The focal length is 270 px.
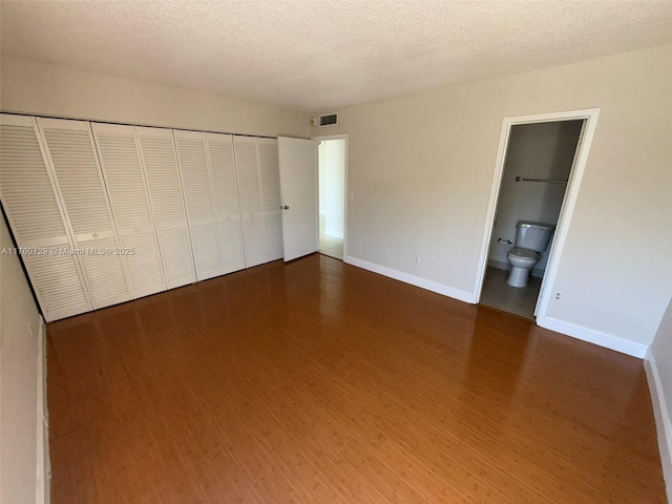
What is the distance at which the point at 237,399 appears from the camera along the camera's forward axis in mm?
1877

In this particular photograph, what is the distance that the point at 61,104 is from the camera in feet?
7.95

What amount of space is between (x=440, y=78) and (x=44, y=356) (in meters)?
4.28

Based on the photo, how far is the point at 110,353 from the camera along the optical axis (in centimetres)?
232

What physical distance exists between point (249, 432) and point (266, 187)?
3291mm

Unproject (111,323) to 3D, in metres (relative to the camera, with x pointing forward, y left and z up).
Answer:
(2.74, 2.29, -0.73)

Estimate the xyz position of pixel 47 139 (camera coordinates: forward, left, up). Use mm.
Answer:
(2410, 2583, 1012)

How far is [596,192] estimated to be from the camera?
2.27 metres

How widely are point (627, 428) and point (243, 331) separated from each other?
293 centimetres

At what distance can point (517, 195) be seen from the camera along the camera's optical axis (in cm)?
387

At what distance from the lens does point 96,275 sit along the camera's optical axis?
2.88 metres

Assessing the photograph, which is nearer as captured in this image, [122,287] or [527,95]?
[527,95]

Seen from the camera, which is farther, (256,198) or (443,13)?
(256,198)

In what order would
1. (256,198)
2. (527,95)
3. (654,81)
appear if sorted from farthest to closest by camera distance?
(256,198) → (527,95) → (654,81)

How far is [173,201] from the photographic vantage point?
3264mm

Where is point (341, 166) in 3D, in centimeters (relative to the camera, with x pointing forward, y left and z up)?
(580, -12, 184)

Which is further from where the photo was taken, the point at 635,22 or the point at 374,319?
the point at 374,319

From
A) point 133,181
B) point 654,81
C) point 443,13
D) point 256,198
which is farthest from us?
point 256,198

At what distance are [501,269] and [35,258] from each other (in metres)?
5.63

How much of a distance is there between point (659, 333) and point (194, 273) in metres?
4.75

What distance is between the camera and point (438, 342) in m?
2.50

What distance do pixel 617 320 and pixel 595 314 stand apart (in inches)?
5.6

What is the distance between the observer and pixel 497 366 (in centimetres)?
220
